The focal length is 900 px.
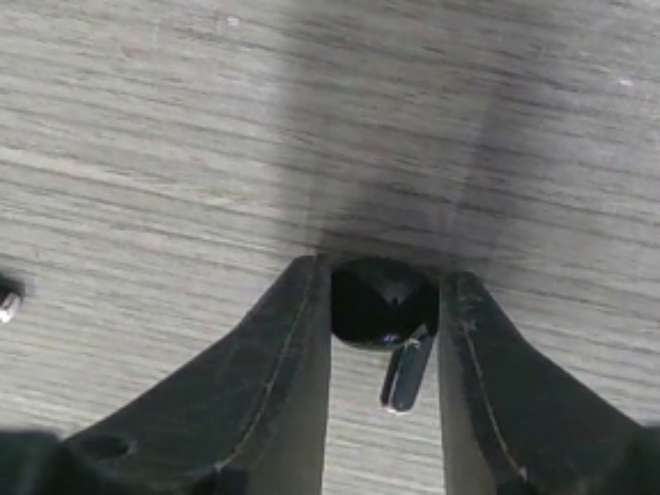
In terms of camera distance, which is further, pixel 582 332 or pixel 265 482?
pixel 582 332

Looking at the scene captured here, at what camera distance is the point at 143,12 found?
136 millimetres

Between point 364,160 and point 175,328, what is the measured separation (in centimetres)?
4.9

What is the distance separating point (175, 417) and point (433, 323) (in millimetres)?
69

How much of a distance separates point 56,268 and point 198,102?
43mm

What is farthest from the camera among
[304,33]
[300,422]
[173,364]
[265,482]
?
[173,364]

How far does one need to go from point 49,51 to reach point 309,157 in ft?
0.143

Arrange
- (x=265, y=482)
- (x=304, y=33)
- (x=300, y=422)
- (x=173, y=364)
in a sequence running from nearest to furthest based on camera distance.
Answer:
(x=265, y=482) → (x=300, y=422) → (x=304, y=33) → (x=173, y=364)

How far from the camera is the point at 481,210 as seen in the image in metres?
0.143

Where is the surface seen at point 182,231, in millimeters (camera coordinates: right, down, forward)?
(-25, -3, 155)

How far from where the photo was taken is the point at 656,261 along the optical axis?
0.143m

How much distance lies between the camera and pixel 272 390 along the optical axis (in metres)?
0.095

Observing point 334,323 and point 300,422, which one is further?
point 334,323

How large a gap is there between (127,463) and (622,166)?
0.092 meters

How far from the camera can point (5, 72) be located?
14.5cm

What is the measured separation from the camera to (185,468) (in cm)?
7.1

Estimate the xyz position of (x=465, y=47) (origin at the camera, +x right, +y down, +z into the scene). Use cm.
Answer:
(2.0, -2.9, 13.0)

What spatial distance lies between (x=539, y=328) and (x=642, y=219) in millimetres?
26

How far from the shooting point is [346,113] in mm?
139

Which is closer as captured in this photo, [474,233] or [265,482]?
[265,482]

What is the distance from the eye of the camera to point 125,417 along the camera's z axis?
0.088 meters

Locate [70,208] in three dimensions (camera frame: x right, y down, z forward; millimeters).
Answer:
(-44, -7, 156)

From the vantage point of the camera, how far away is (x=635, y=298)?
0.147 m
